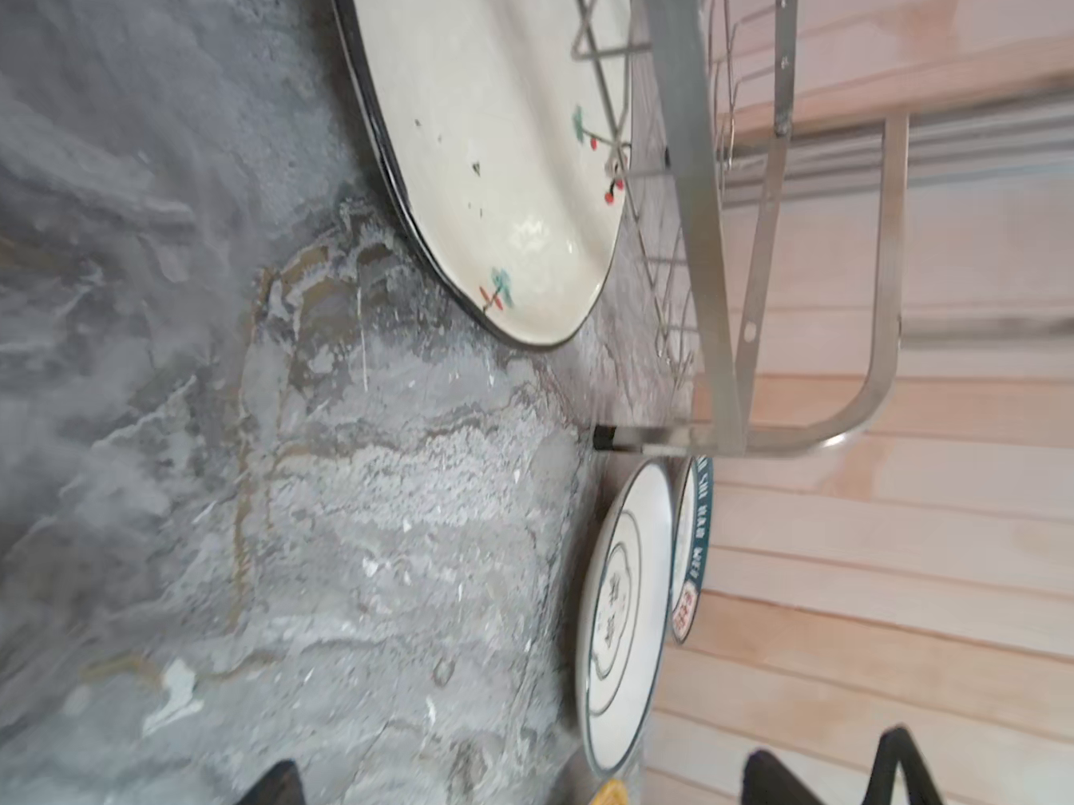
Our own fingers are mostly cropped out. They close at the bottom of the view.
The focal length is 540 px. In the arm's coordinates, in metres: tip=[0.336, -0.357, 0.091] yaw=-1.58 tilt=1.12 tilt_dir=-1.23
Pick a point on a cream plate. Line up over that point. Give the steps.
Cream plate: pixel (482, 106)
Spot straight below the gripper: (232, 683)
Offset right in the image ≈ 0.103 m
Offset up in the image ≈ 0.157 m
Image right, in the arm's axes = (cos(yaw), sin(yaw)) = (cos(-1.58), sin(-1.58)) = (-0.009, -1.000)
Image up, in the arm's axes = (-sin(yaw), cos(yaw)) = (1.000, -0.009)
Move = offset right × image right + offset up × image up = 0.103 × (-0.009, -1.000) + 0.157 × (1.000, -0.009) = (0.156, -0.104) m
Goal = tip + move = (0.336, -0.357) + (0.156, -0.104) = (0.492, -0.461) m
Distance to move = √(0.156² + (-0.104)²) = 0.187 m
Lined up already (within 0.02 m)? 0.187 ≥ 0.02, so no
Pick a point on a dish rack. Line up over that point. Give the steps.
Dish rack: pixel (690, 166)
Spot straight below the gripper: (232, 683)
Offset right in the image ≈ 0.088 m
Offset up in the image ≈ 0.122 m
Image right, in the arm's axes = (cos(yaw), sin(yaw)) = (cos(-1.58), sin(-1.58)) = (-0.009, -1.000)
Image up, in the arm's axes = (-sin(yaw), cos(yaw)) = (1.000, -0.009)
Move = offset right × image right + offset up × image up = 0.088 × (-0.009, -1.000) + 0.122 × (1.000, -0.009) = (0.121, -0.089) m
Goal = tip + move = (0.336, -0.357) + (0.121, -0.089) = (0.457, -0.446) m
Distance to move = √(0.121² + (-0.089)²) = 0.150 m
Lined up already (within 0.02 m)? 0.150 ≥ 0.02, so no
